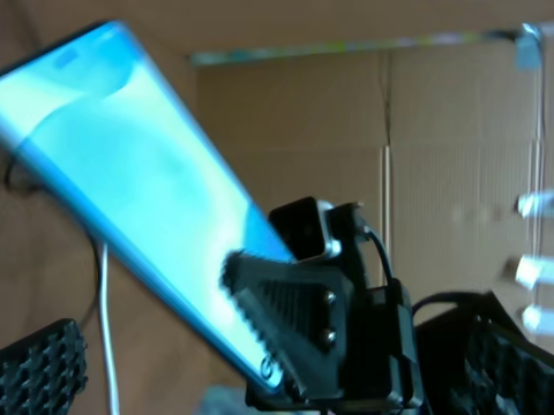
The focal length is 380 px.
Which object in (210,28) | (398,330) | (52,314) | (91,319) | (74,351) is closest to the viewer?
(74,351)

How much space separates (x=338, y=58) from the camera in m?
0.859

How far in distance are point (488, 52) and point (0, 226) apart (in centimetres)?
93.0

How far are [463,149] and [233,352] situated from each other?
0.828m

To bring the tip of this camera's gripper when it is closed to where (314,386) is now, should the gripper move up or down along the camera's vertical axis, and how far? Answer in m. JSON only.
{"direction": "down", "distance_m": 0.049}

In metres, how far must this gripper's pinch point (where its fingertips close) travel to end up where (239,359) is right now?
0.065

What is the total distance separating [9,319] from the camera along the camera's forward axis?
381 mm

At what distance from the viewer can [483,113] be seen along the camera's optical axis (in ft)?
2.700

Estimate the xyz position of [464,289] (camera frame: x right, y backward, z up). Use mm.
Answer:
(424, -856, -187)

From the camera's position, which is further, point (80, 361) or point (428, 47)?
point (428, 47)

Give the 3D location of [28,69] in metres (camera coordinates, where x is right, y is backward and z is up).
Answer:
(-0.073, -0.107, 0.040)

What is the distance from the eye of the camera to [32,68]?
10.8 centimetres

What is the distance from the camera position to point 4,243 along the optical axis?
1.235 ft

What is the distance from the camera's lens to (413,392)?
17.6 centimetres

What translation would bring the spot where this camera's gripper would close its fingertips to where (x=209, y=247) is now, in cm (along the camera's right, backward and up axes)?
(-2.4, -5.8, 1.8)

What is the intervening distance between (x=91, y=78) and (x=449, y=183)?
84.6cm

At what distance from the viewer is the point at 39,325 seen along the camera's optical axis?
420mm

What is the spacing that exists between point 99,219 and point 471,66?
906mm

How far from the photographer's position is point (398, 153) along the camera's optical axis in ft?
2.803

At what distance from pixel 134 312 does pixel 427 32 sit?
2.492ft

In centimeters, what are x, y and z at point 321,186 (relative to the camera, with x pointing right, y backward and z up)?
(10.3, -88.1, 5.0)

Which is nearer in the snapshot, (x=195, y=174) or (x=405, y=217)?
(x=195, y=174)

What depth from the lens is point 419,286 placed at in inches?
34.32

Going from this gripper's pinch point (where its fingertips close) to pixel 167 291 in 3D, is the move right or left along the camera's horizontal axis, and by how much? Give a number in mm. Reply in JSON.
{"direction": "left", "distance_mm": 34}

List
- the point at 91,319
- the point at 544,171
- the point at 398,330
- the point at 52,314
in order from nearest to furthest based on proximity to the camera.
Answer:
the point at 398,330 → the point at 52,314 → the point at 91,319 → the point at 544,171

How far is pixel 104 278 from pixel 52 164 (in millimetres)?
481

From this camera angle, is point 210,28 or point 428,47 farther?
point 428,47
